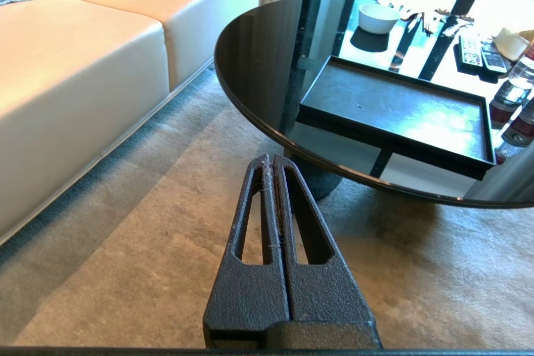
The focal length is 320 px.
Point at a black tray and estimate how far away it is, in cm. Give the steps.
Position in the image: (420, 119)
Opposite edges: (312, 84), (491, 141)
Span in the image = √((491 - 312)² + (141 - 84)²) = 188 px
Physical span ≈ 36.2 cm
Depth = focal length × physical span / span in the image = 320 × 36.2 / 188 = 61.6 cm
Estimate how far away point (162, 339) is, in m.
0.747
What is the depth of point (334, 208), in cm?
106.5
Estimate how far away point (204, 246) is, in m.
0.926
